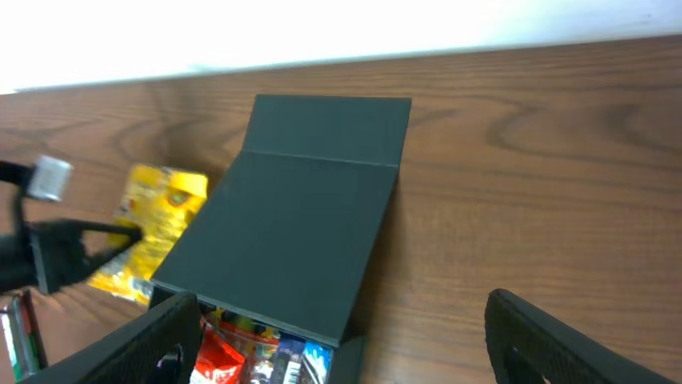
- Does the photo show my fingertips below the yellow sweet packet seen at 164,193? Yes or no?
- Yes.
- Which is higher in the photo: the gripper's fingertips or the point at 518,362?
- In the photo, the gripper's fingertips appear higher than the point at 518,362.
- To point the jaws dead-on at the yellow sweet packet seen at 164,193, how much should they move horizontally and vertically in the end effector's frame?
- Move the gripper 21.0 cm to the left and 10.4 cm down.
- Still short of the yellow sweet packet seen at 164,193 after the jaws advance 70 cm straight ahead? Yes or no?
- No.
